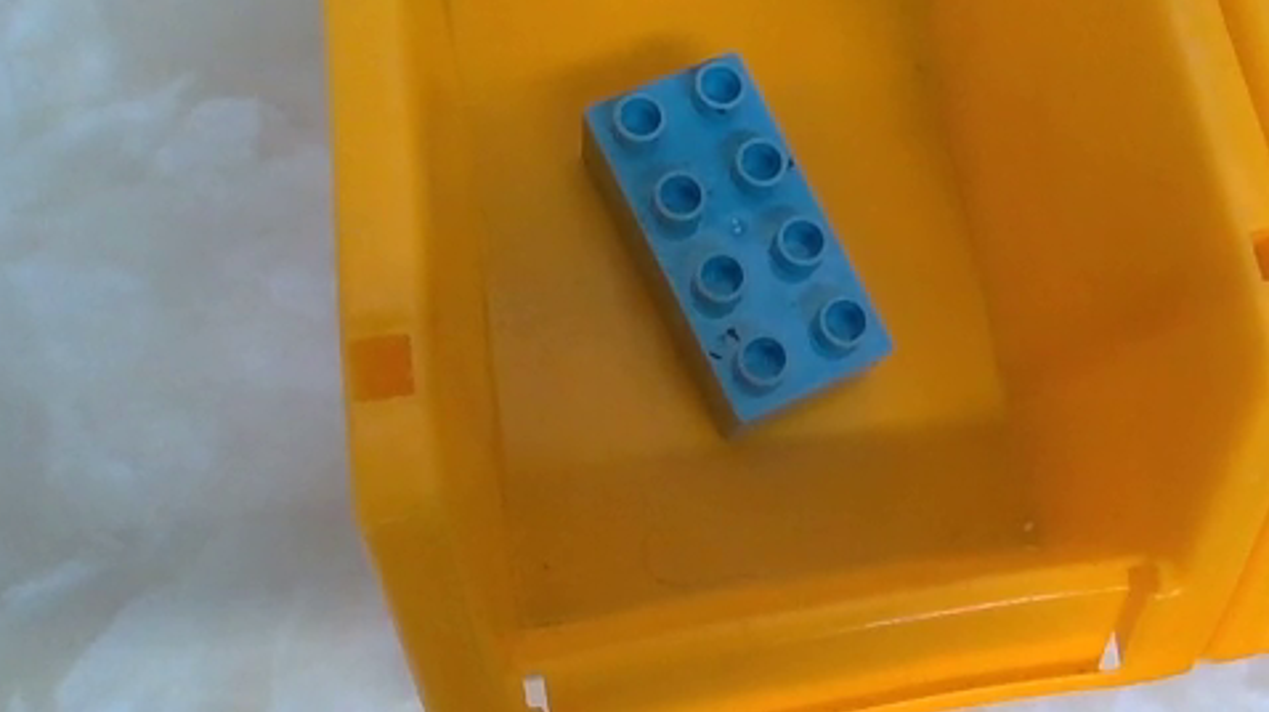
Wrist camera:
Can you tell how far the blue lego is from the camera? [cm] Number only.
18.7
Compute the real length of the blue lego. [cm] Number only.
6.4
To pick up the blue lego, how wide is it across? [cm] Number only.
3.1
